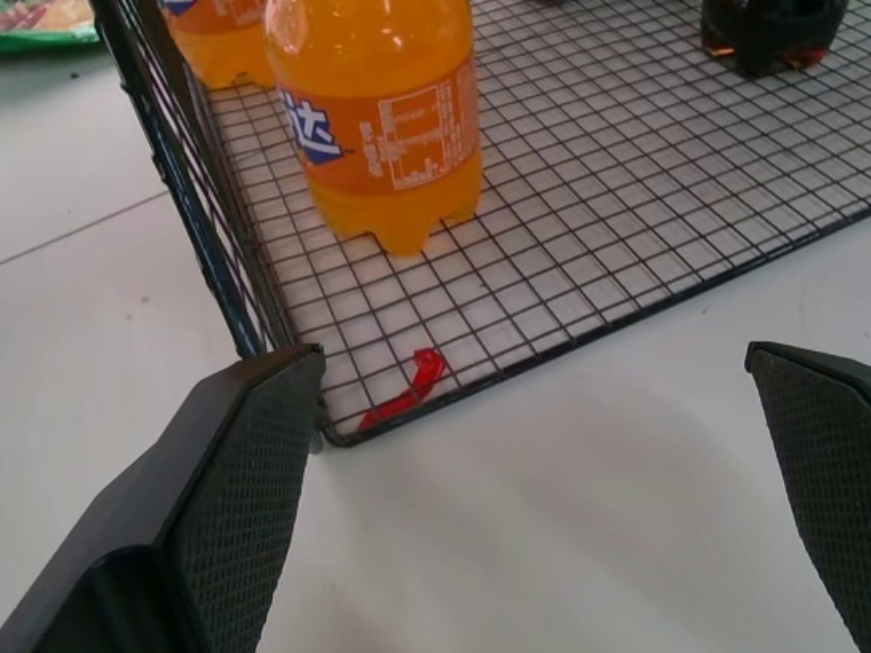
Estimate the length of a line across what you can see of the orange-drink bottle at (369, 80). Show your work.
Real size ≈ 5.7 cm
Edges: (281, 92), (474, 68)
Size in pixels = √((474 - 281)² + (92 - 68)²) = 194 px
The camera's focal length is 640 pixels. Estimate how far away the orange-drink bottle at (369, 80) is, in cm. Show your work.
Distance = focal length × real size / size in pixels = 640 × 5.7 / 194 = 18.8 cm
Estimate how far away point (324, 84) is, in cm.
17.4
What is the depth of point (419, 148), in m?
0.191
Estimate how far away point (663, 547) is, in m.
0.151
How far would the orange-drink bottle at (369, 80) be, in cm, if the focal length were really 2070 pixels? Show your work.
Distance = focal length × real size / size in pixels = 2070 × 5.7 / 194 = 60.8 cm
